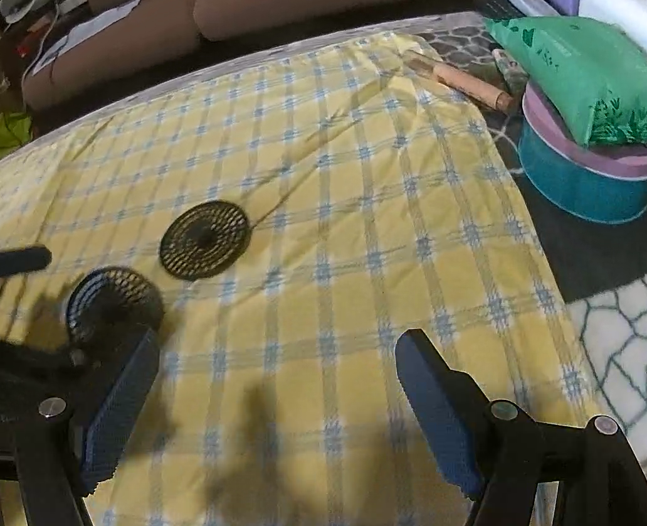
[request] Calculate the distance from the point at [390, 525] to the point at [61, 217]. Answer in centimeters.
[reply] Somewhere around 36.9 centimeters.
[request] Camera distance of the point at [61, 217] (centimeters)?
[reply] Estimated at 31.2 centimeters.
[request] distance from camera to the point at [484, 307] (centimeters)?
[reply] 18.3 centimeters.
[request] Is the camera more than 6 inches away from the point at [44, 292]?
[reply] Yes.
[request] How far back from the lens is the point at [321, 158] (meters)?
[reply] 0.273 meters or so.
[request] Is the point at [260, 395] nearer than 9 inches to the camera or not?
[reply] Yes.
